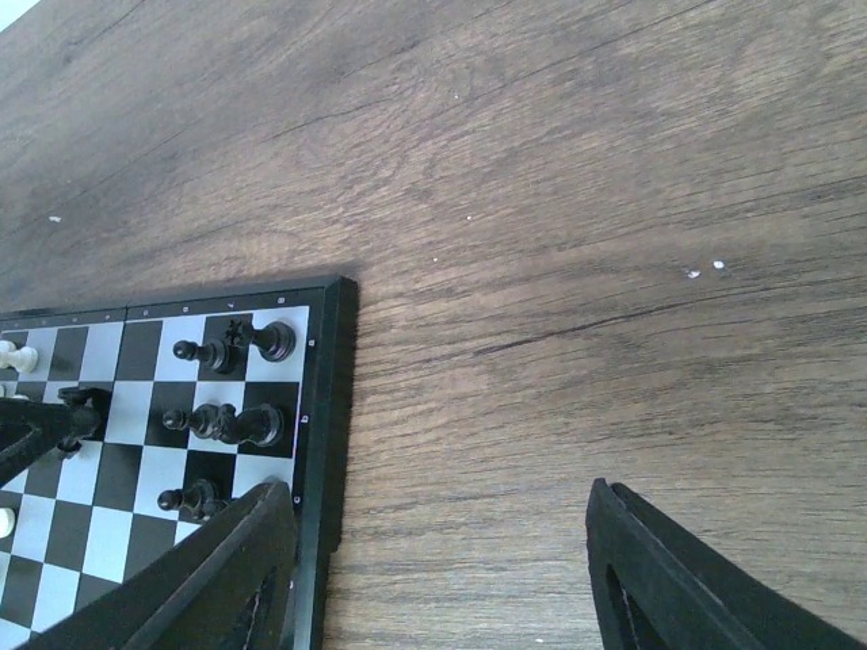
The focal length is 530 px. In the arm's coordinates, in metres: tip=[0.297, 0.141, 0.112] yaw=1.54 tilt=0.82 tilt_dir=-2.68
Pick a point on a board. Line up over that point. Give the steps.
Board: at (91, 527)
Spot straight below the gripper: (571, 494)
Error right in the image: about -0.236 m
Error up in the image: about -0.022 m
Image right, in the arm's axes = (cos(yaw), sin(yaw)) = (cos(1.54), sin(1.54)) = (0.031, 1.000)
Image up, in the arm's axes = (-sin(yaw), cos(yaw)) = (-1.000, 0.031)
Move = error right * image right + error up * image up = -0.236 * (0.031, 1.000) + (-0.022) * (-1.000, 0.031) = (0.015, -0.237) m
New position = tip + move = (0.297, 0.141) + (0.015, -0.237) = (0.312, -0.096) m
Distance to move = sqrt(0.015^2 + (-0.237)^2) = 0.237 m
Already lined up (within 0.02 m)? 0.237 >= 0.02, so no
